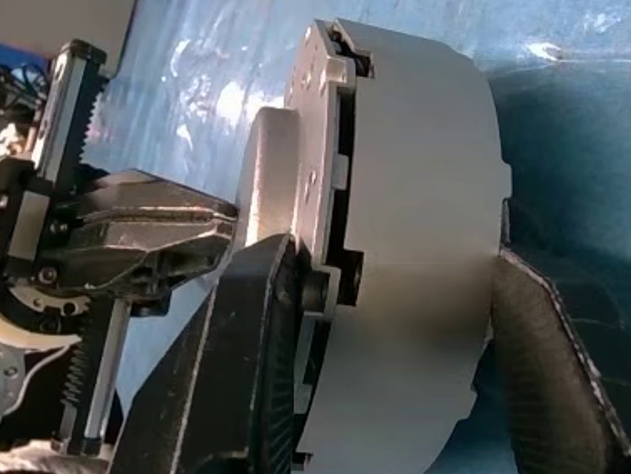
straight-line distance the motor housing seen at column 433, row 247 to the point at column 274, row 67: 210 mm
depth reading for the point at column 274, row 67: 285 mm
deeper of the point at column 136, row 192 and the motor housing seen at column 433, row 247: the point at column 136, row 192
the point at column 136, row 192 to the point at column 329, row 378 straight line: 90 mm
